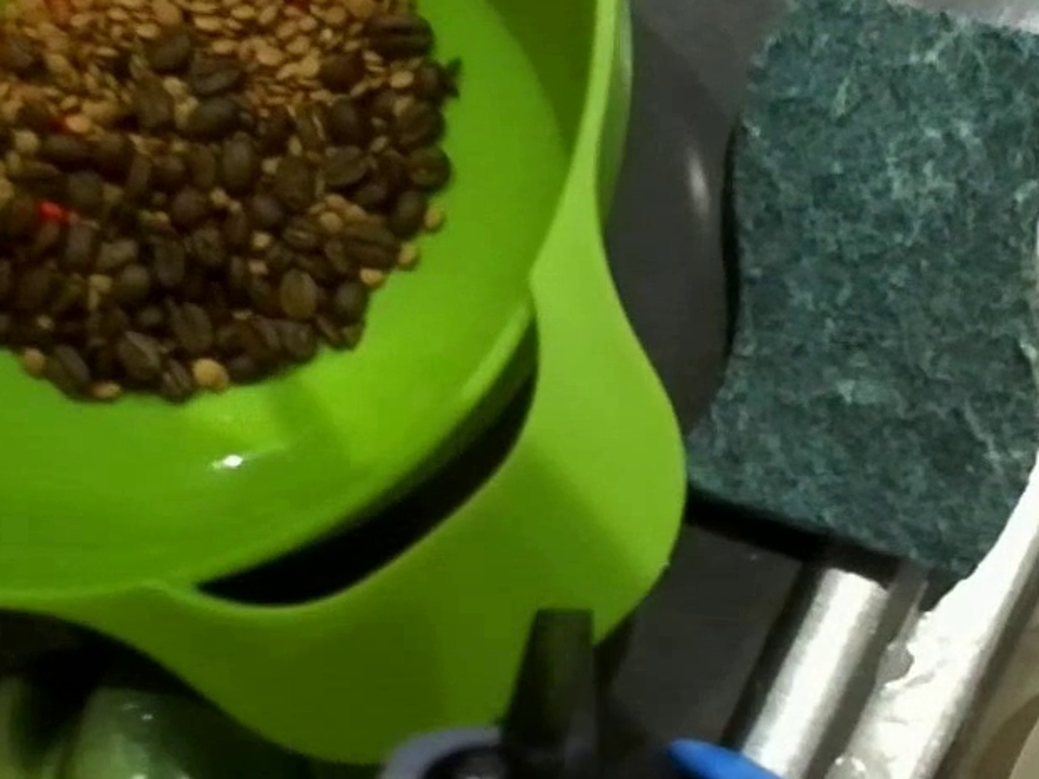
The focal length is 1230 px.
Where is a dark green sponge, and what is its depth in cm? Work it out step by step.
Pixel: (867, 434)
Edge pixels: (835, 535), (945, 16)
Apparent size = √((945 − 835)² + (535 − 16)²) = 531 px
Physical size ≈ 10.5 cm
Depth = focal length × physical size ÷ apparent size = 1230 × 10.5 ÷ 531 = 24.3 cm
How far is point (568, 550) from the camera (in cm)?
18.5
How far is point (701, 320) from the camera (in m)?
0.268
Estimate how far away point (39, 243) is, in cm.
25.7
